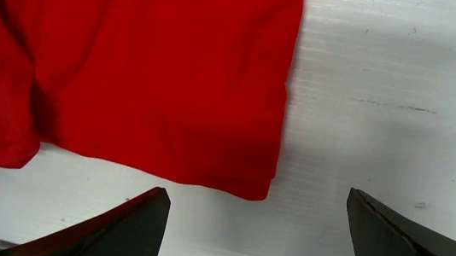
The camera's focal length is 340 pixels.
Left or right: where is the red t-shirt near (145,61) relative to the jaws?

left

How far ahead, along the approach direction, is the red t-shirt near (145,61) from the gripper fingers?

0.058 meters

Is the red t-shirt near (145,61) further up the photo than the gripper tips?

yes

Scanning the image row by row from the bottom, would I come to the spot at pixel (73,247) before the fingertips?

yes

